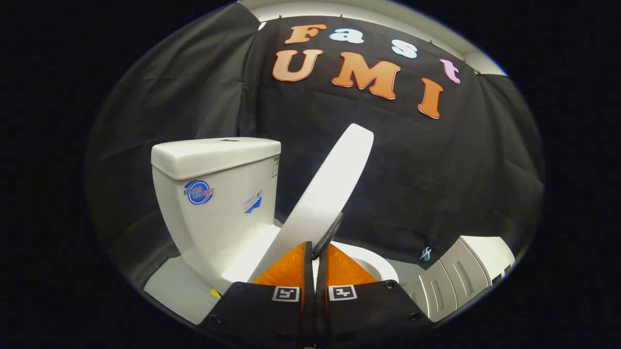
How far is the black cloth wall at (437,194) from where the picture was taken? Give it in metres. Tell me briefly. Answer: Close to 0.858 meters.
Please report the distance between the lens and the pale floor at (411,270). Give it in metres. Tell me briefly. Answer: Approximately 0.857 meters.
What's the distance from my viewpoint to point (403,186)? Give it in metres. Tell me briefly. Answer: Depth: 0.915 meters.
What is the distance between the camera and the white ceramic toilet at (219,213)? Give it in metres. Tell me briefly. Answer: Depth: 0.267 meters.
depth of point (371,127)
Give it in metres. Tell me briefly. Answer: Maybe 0.860 meters.
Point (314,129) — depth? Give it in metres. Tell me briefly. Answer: About 0.957 meters from the camera.
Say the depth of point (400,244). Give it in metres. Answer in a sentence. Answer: The camera is 1.043 meters from point (400,244).
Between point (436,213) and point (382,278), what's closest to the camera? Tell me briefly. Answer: Point (382,278), by the look of it.
